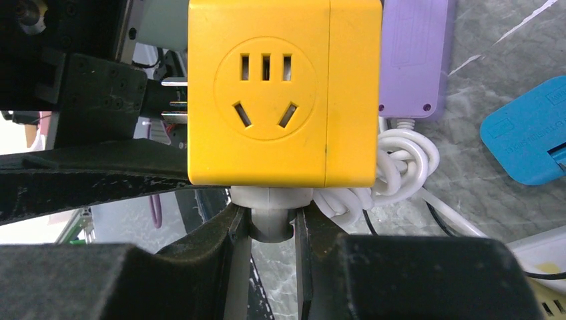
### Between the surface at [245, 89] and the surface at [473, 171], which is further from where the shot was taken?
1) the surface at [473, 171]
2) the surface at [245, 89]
1

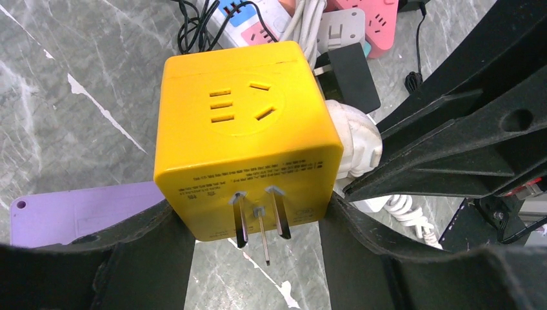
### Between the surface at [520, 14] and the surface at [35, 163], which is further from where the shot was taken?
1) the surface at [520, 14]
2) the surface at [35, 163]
2

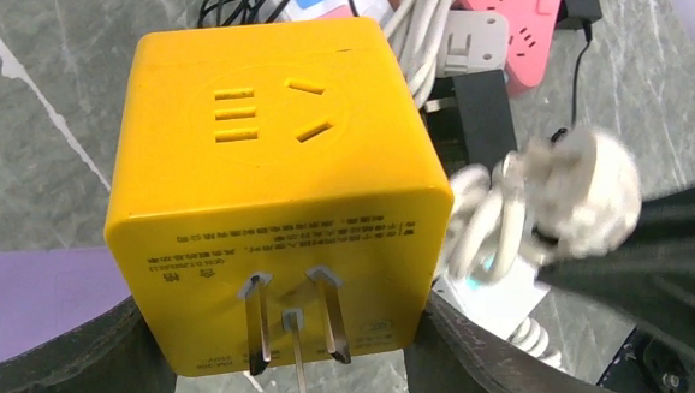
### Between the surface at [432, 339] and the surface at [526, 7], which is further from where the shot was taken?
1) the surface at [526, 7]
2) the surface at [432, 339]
1

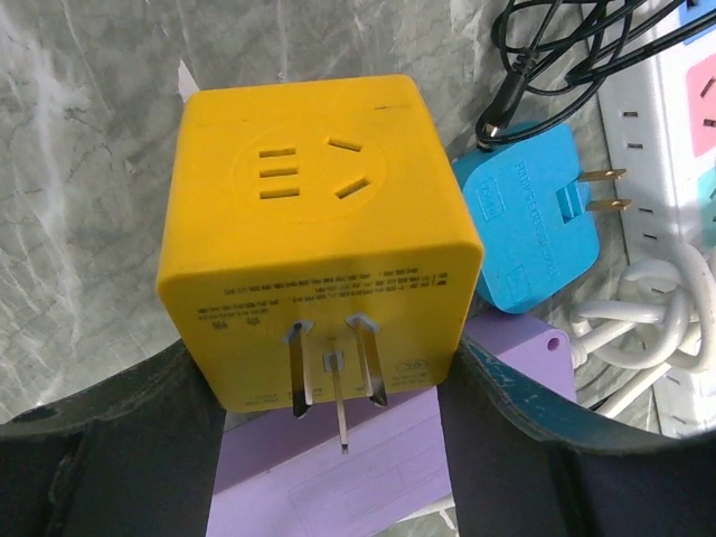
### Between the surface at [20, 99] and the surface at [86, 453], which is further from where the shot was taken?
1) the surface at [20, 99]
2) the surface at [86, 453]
1

